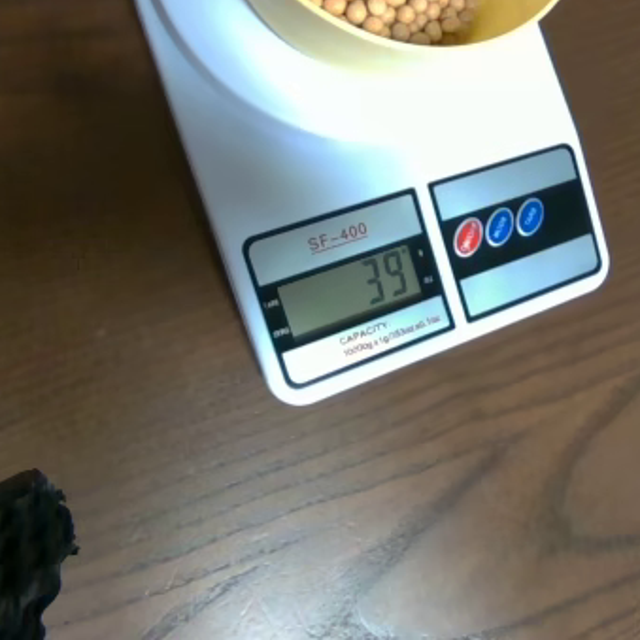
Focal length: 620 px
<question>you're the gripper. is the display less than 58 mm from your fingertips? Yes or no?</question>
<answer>no</answer>
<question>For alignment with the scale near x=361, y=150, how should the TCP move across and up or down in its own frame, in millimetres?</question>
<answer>1 mm left, 23 mm up</answer>
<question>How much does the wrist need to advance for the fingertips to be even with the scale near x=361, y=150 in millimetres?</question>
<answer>153 mm</answer>
